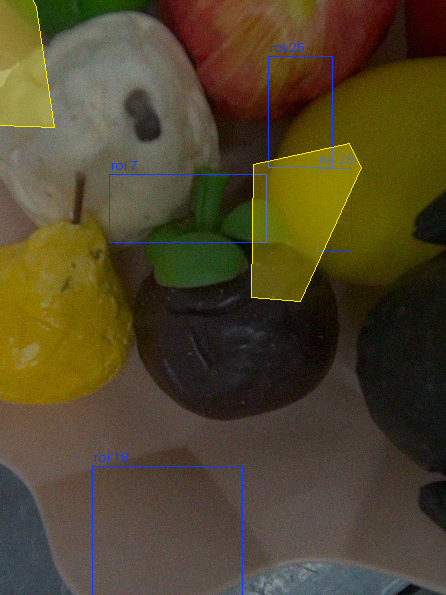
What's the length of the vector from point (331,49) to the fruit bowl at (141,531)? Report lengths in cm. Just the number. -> 14.2
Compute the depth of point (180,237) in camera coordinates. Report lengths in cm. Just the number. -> 11.8
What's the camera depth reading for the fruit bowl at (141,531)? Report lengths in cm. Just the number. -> 11.1
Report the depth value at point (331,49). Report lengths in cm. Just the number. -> 12.3
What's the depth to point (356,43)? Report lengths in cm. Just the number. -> 12.4
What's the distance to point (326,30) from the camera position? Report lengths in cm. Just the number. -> 12.0
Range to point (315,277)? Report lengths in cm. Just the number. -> 12.2
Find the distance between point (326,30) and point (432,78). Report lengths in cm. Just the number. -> 2.8
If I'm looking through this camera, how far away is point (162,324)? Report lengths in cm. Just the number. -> 11.6
